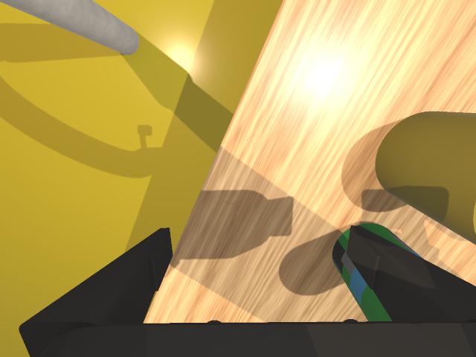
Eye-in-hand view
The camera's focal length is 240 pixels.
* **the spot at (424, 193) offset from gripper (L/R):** Right: 0.093 m
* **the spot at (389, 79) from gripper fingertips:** 0.140 m
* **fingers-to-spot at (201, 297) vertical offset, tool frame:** Down: 0.100 m
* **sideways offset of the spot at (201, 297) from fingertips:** Left: 0.046 m
